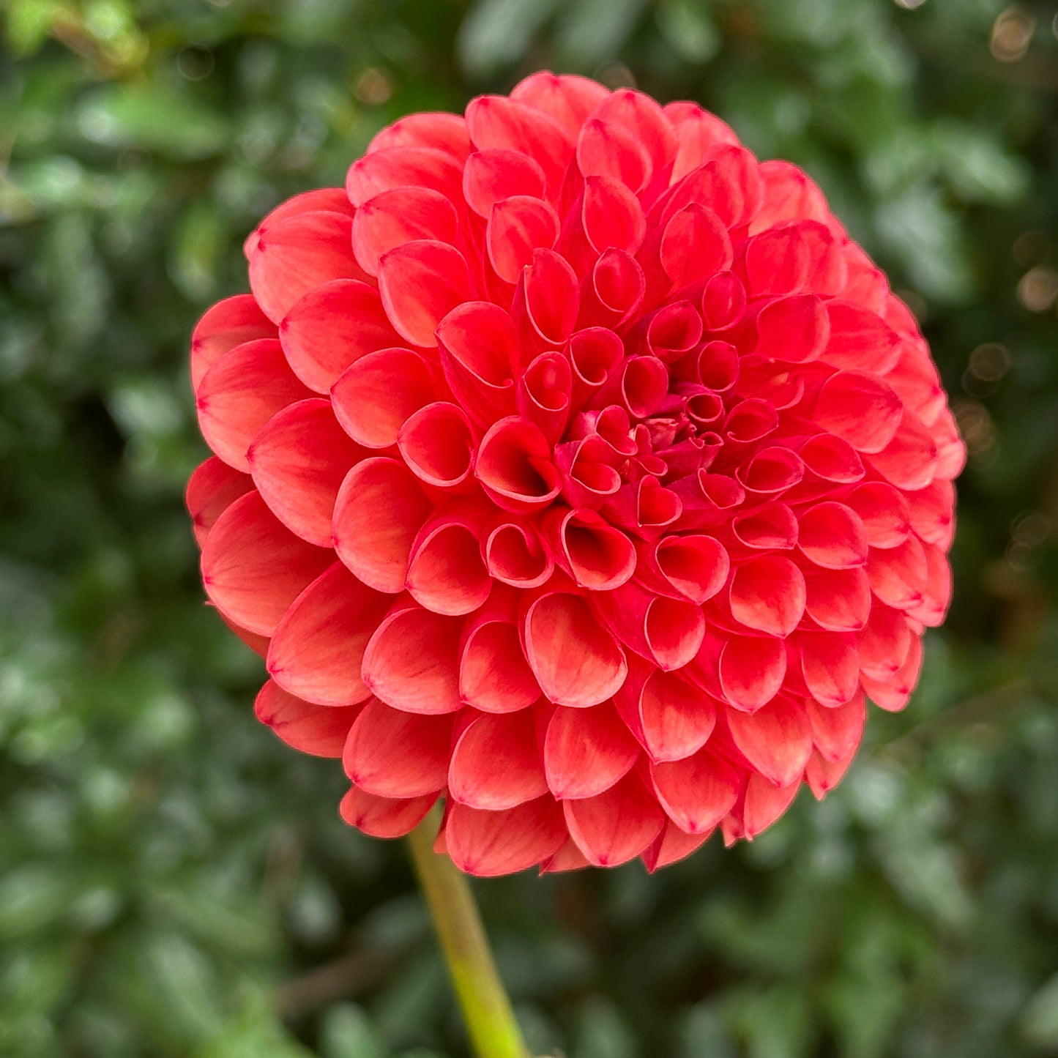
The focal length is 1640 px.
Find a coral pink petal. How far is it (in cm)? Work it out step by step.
Location: (302, 466)
Opposite edges: (302, 401), (304, 539)
Apparent size = √((304 − 302)² + (539 − 401)²) = 138 px
Real size ≈ 1.7 cm
Depth = focal length × real size ÷ apparent size = 1640 × 1.7 ÷ 138 = 20.2 cm
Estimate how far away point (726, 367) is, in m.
0.22
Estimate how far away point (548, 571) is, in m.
0.21
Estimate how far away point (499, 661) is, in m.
0.20
